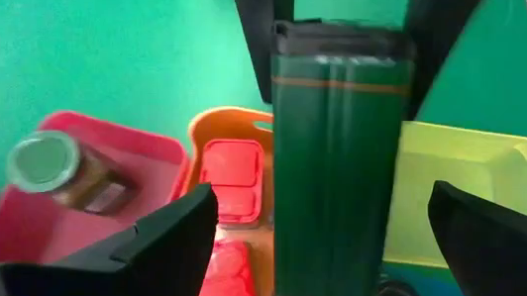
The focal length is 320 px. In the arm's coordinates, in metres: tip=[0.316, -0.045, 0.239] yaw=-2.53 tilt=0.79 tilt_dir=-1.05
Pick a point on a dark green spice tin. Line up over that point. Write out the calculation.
Dark green spice tin: at (339, 161)
Where the gripper would land: (322, 199)
Offset right in the image ≈ -0.004 m
Offset up in the image ≈ -0.004 m
Image right, in the arm's axes = (cos(yaw), sin(yaw)) = (cos(-2.53), sin(-2.53)) = (-0.819, -0.574)
Image up, in the arm's axes = (-sin(yaw), cos(yaw)) = (0.574, -0.819)
Move = offset right × image right + offset up × image up = -0.004 × (-0.819, -0.574) + (-0.004) × (0.574, -0.819) = (0.001, 0.006) m
Goal = tip + move = (0.316, -0.045) + (0.001, 0.006) = (0.317, -0.039) m
Distance to move = √(0.001² + 0.006²) = 0.006 m
Lined up before moving (within 0.02 m)? 0.006 < 0.02, so yes
